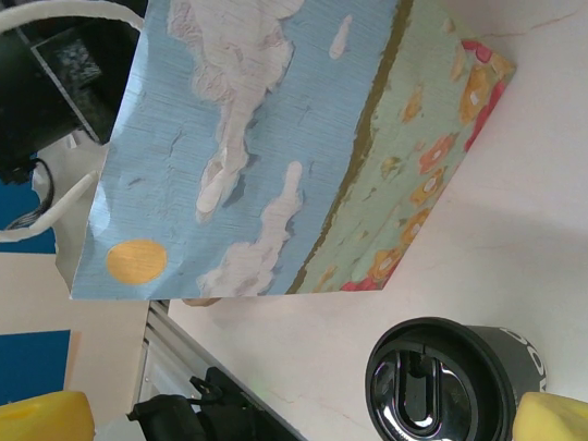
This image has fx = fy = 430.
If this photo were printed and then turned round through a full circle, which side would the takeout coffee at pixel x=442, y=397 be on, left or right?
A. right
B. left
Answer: A
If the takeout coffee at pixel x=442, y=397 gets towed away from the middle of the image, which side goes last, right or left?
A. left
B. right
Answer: A
